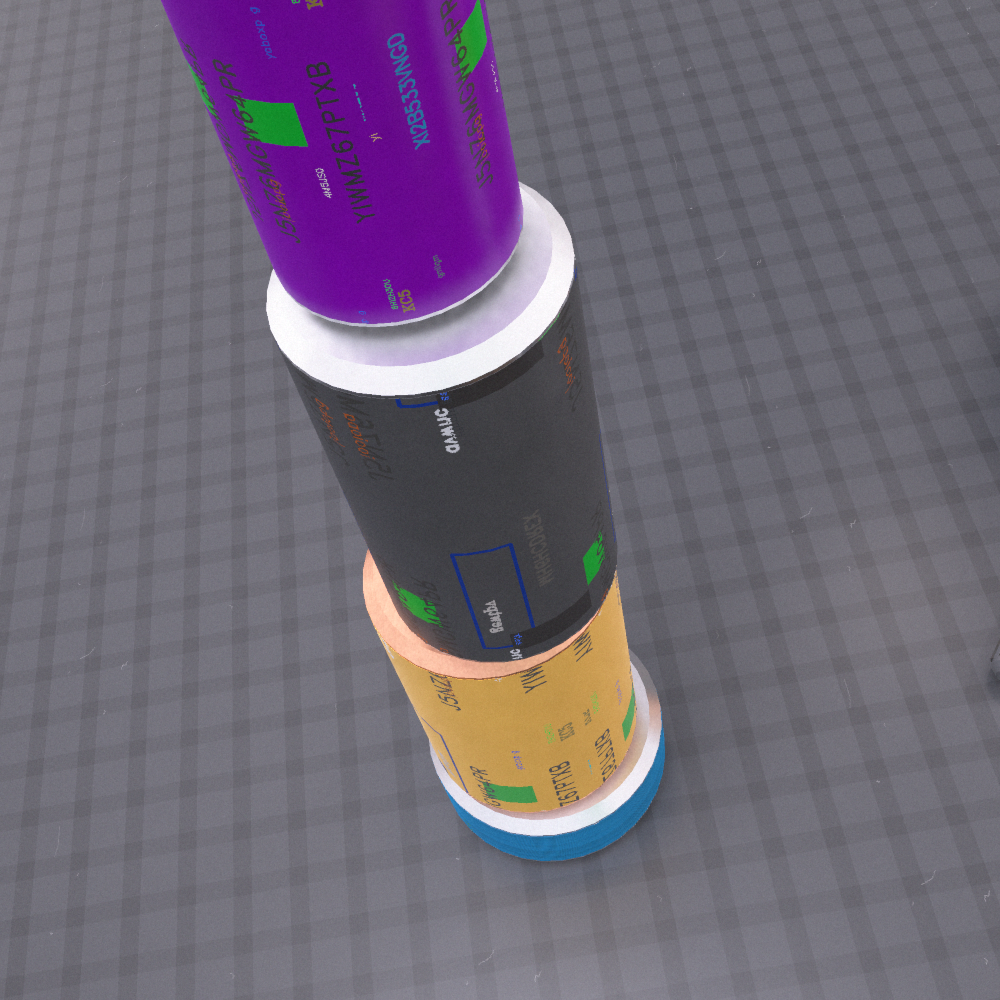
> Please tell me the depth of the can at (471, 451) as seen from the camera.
approximately 0.263 m
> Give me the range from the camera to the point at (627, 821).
approximately 0.448 m
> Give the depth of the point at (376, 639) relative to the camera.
approximately 0.522 m
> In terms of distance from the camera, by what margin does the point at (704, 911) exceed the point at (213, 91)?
approximately 0.229 m
